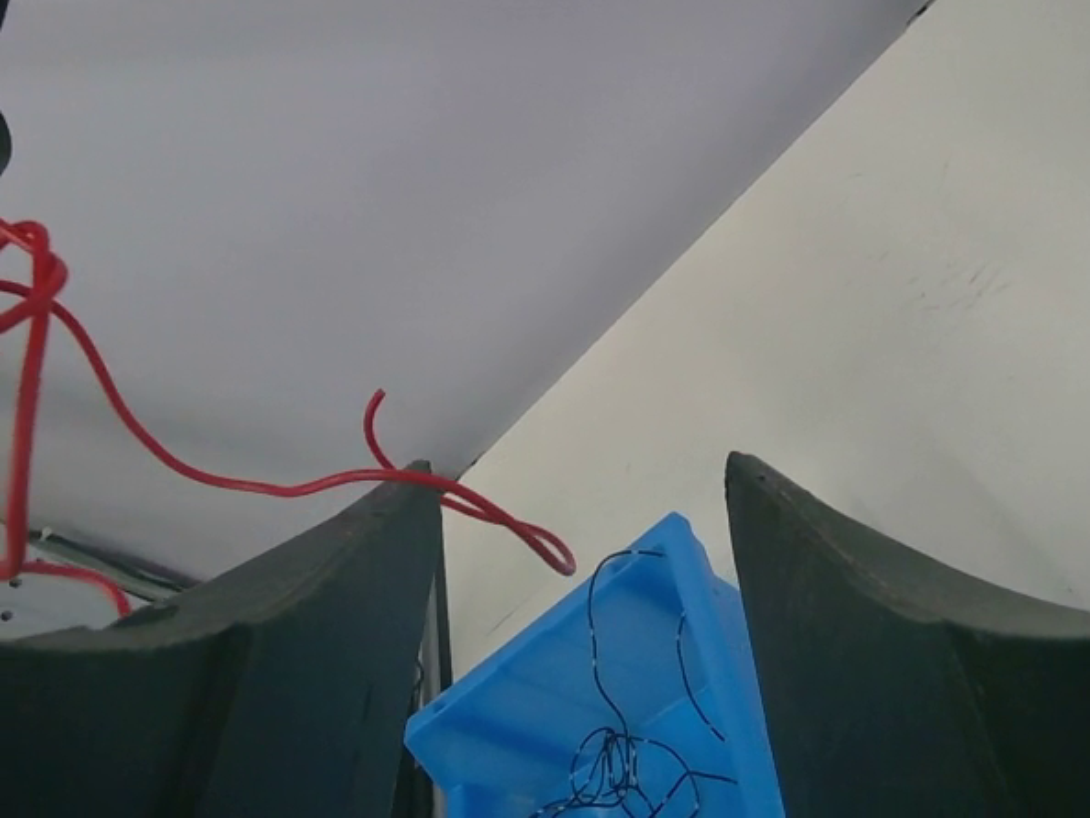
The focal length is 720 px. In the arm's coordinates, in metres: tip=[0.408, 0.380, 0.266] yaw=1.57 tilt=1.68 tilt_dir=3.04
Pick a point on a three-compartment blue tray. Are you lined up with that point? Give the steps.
Three-compartment blue tray: at (498, 727)
Where the gripper would land, going straight down: (1031, 785)
Error right in the picture ≈ -0.230 m
Error up in the picture ≈ 0.065 m
Picture right, in the arm's axes = (cos(yaw), sin(yaw)) = (cos(1.57), sin(1.57)) = (0.001, 1.000)
Picture up, in the arm's axes = (-sin(yaw), cos(yaw)) = (-1.000, 0.001)
Move = error right × picture right + error up × picture up = -0.230 × (0.001, 1.000) + 0.065 × (-1.000, 0.001) = (-0.065, -0.230) m
Target = tip + move = (0.408, 0.380) + (-0.065, -0.230) = (0.343, 0.150) m
Distance to move = √((-0.065)² + (-0.230)²) = 0.239 m
Lined up (within 0.02 m)? 0.239 ≥ 0.02, so no
